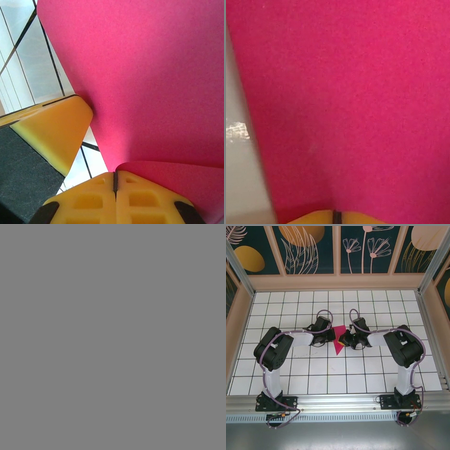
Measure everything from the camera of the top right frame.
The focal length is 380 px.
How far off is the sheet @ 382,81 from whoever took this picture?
about 104 millimetres

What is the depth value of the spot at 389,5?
about 105 millimetres

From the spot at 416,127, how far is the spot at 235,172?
about 53 millimetres

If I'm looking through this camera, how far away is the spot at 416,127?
about 111 millimetres

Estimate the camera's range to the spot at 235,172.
about 86 millimetres

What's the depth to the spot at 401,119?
about 108 millimetres

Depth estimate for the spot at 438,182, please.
about 116 millimetres

